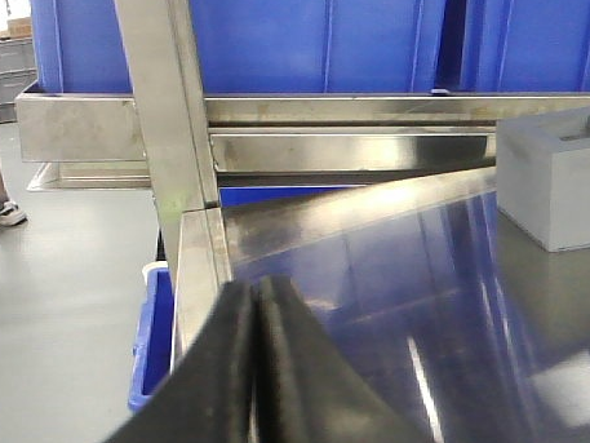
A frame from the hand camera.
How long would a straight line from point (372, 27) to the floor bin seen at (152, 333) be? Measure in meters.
approx. 0.551 m
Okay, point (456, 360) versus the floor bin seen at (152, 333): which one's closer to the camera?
point (456, 360)
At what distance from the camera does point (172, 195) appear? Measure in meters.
approx. 0.625 m
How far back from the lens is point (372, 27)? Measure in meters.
approx. 0.691 m
